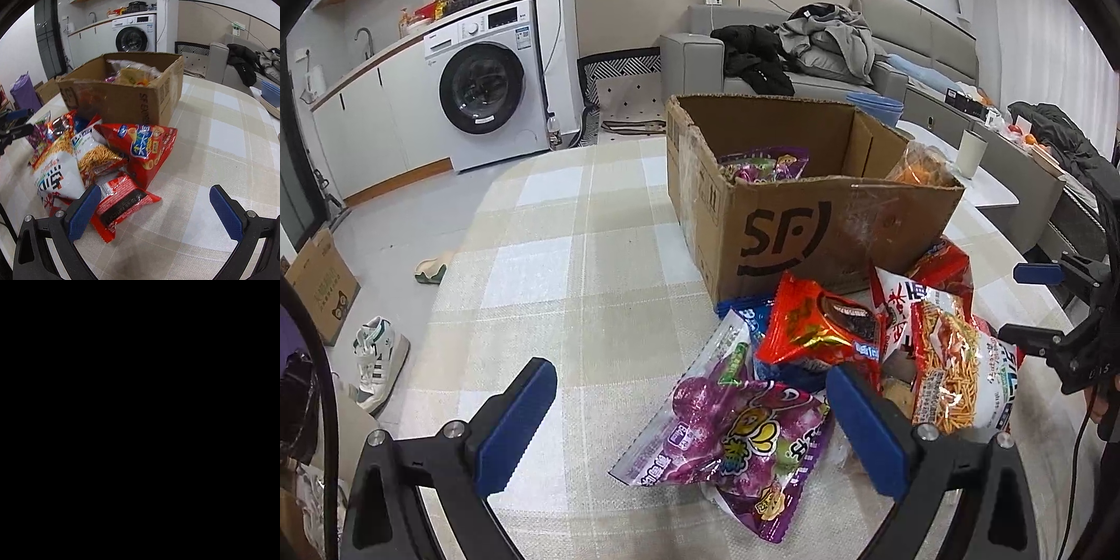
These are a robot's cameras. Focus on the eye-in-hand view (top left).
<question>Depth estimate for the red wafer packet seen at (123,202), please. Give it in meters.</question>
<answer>About 0.135 meters</answer>
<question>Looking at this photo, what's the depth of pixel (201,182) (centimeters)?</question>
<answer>About 16.7 centimeters</answer>
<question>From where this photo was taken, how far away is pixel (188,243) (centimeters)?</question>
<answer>About 11.5 centimeters</answer>
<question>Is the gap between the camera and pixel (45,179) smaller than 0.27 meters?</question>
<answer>Yes</answer>
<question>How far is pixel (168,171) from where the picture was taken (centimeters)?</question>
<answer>About 18.6 centimeters</answer>
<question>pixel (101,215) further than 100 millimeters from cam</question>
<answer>Yes</answer>
